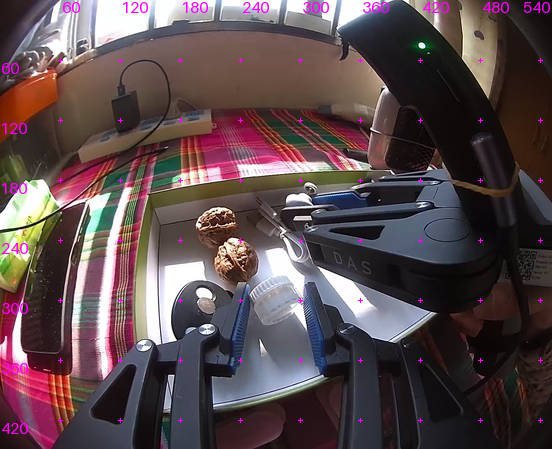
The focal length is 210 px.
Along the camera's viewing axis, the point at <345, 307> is 134 millimetres out.
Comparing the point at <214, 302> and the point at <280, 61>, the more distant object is the point at <280, 61>.
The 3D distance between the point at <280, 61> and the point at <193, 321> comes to 502 millimetres.
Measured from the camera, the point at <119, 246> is 146 millimetres away.
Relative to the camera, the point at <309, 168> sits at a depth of 253 millimetres.
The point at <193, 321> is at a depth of 97 millimetres.
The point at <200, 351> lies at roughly 64 millimetres from the camera.
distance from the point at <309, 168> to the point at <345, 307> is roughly 178 millimetres
